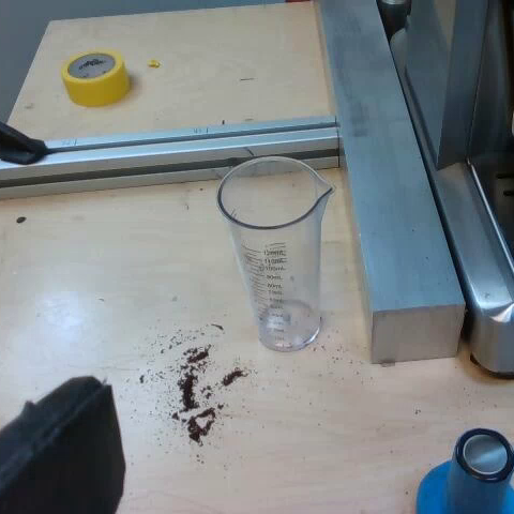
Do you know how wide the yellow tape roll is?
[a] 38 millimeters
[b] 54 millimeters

[b]

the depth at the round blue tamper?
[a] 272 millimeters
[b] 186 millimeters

[a]

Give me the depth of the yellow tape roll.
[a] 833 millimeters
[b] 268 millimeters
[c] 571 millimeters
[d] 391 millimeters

[c]

